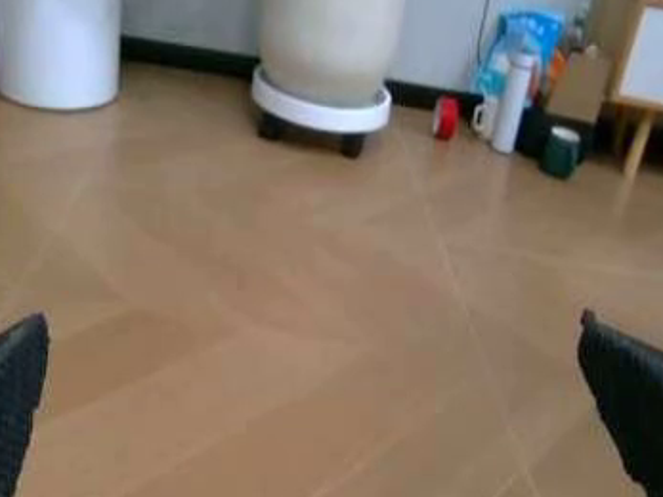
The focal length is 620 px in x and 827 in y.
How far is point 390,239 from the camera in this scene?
4.657 ft

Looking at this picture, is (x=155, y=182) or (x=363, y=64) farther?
(x=363, y=64)

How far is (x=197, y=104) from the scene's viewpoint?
73.91 inches

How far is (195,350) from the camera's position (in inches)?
38.28

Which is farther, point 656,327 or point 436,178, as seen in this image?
point 436,178

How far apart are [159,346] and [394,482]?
0.399 metres

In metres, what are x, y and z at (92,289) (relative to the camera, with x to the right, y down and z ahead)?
(-0.418, 0.053, 1.045)

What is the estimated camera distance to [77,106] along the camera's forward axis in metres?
1.675

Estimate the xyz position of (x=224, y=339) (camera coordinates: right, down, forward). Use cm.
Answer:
(-17.7, 11.3, 101.2)

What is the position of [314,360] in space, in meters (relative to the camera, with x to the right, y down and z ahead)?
(-0.029, 0.139, 1.018)

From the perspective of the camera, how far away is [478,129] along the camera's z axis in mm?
2094

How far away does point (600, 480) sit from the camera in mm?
931

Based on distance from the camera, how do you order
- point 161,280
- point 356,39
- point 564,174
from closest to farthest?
1. point 161,280
2. point 356,39
3. point 564,174

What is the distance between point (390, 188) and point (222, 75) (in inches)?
31.15

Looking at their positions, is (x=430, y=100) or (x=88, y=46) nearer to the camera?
(x=88, y=46)

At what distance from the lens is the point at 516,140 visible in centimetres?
204.7

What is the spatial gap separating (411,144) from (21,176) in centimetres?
111.6

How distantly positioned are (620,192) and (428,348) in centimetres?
107.8

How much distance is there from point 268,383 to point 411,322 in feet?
1.080

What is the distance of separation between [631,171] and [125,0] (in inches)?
65.63

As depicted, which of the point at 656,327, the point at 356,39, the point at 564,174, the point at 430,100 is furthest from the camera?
the point at 430,100

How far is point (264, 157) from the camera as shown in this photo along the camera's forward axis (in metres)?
1.648

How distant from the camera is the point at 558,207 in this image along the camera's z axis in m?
1.753
